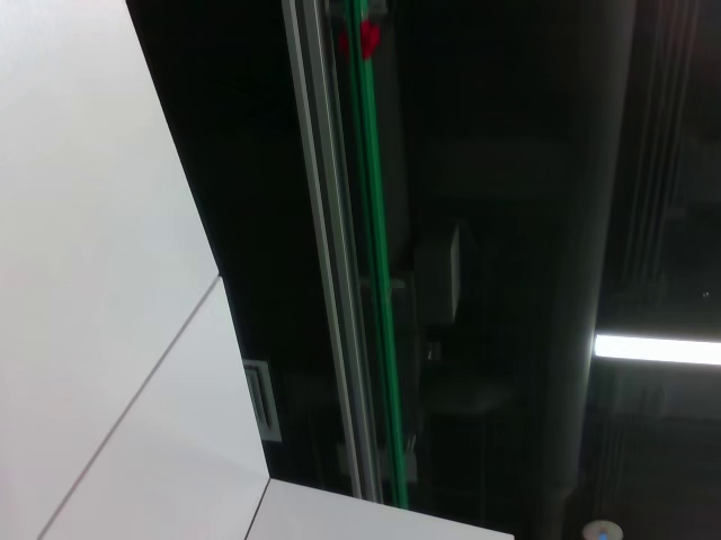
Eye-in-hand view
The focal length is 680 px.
> Depth reading at pixel (711, 177)? Round it. Don't use digits.
Two hundred forty-nine centimetres.
> which is nearer, pixel (496, 459) or pixel (236, 140)
Pixel (236, 140).
> Measure how far pixel (304, 376) and pixel (525, 476) are from each other. Round it. Don't use digits.
One hundred forty-three centimetres.
> Which has the larger distance to the camera, pixel (543, 129) or pixel (448, 379)?
Pixel (448, 379).
> Estimate how far from the lens pixel (525, 476) is. Round it. Don't use digits.
Three hundred ninety-one centimetres.
